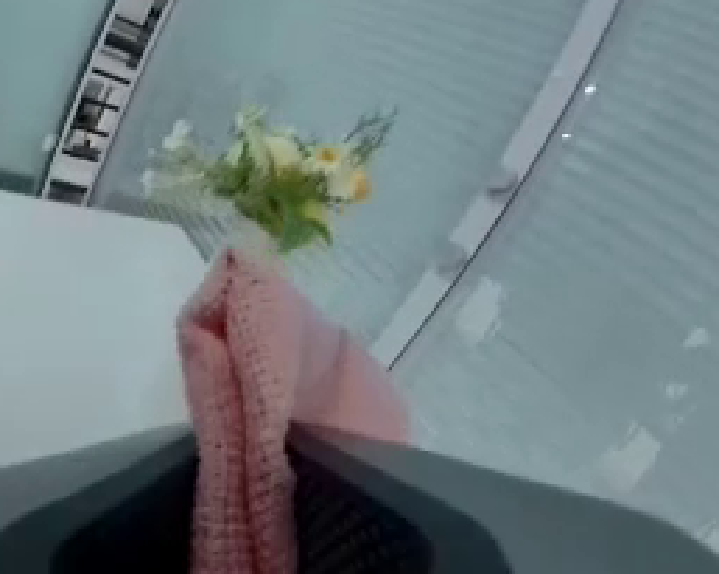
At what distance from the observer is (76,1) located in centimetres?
134.9

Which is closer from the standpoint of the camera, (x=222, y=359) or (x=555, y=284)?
(x=222, y=359)

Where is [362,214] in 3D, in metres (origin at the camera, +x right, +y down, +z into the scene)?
(0.005, -0.096, 0.562)

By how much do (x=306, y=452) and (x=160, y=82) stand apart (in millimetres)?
1161

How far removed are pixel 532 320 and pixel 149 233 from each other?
600 mm

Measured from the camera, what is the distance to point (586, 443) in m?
0.39

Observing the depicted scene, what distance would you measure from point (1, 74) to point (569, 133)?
219.1cm

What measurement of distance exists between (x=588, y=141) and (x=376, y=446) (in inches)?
16.55

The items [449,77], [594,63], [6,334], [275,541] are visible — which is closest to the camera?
[275,541]

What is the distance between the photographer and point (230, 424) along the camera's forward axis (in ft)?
0.32

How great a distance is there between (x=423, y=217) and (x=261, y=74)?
45.0 centimetres

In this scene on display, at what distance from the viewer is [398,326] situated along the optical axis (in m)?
0.50

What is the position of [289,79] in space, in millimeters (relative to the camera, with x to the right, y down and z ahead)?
(-110, -357, 664)

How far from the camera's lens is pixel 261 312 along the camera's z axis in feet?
0.34

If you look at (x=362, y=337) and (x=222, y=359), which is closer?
(x=222, y=359)

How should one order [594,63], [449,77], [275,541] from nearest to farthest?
1. [275,541]
2. [594,63]
3. [449,77]

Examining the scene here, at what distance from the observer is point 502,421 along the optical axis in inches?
17.32

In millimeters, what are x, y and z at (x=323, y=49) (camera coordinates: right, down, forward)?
(-46, -388, 624)

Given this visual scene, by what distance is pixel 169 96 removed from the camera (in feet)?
3.01

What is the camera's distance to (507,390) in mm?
441

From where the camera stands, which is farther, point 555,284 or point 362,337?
point 362,337

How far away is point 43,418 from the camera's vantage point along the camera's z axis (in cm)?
30.8

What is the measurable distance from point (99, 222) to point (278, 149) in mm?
475
